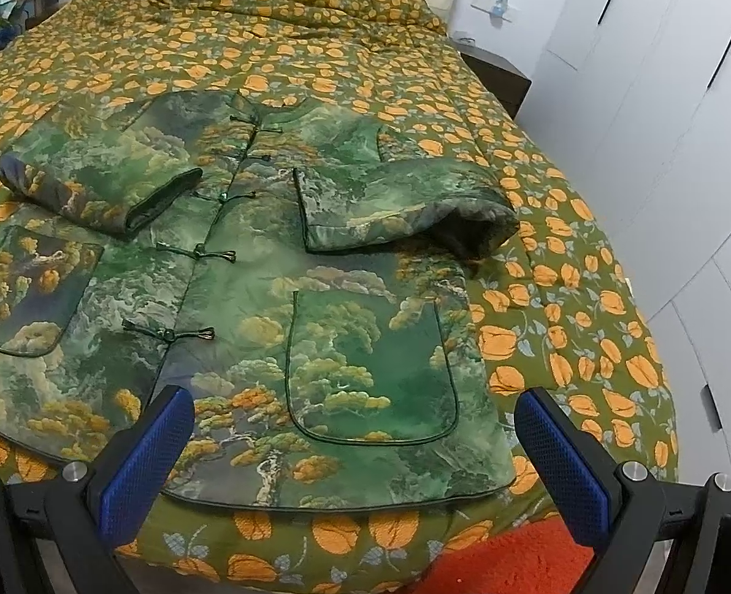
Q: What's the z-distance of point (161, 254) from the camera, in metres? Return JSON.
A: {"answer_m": 0.329}
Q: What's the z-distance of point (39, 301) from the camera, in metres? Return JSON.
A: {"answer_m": 0.242}
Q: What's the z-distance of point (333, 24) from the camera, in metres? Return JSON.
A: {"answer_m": 1.076}
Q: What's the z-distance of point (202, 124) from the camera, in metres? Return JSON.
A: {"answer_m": 0.482}
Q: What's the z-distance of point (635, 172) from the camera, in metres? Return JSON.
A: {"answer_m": 1.087}
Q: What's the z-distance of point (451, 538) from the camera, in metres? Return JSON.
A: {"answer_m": 0.249}
